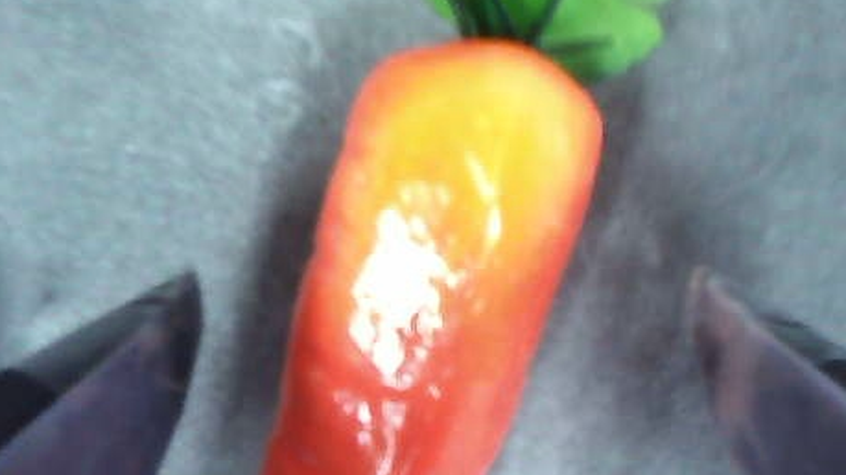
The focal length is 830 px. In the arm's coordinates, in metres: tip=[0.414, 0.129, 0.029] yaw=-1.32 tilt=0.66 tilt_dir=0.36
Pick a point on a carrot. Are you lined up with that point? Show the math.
Carrot: pixel (435, 304)
Where the gripper would land if it went straight down: (449, 293)
Error right in the picture ~ -0.001 m
Error up in the picture ~ -0.003 m
Picture right, in the arm's axes = (cos(yaw), sin(yaw)) = (cos(-1.32), sin(-1.32)) = (0.248, -0.969)
Picture up, in the arm's axes = (-sin(yaw), cos(yaw)) = (0.969, 0.248)
Move = error right * picture right + error up * picture up = -0.001 * (0.248, -0.969) + (-0.003) * (0.969, 0.248) = (-0.003, 0.000) m
New position = tip + move = (0.414, 0.129) + (-0.003, 0.000) = (0.411, 0.129) m
Length of the move = sqrt((-0.003)**2 + 0.000**2) = 0.003 m
Lined up (within 0.02 m)? 0.003 < 0.02, so yes
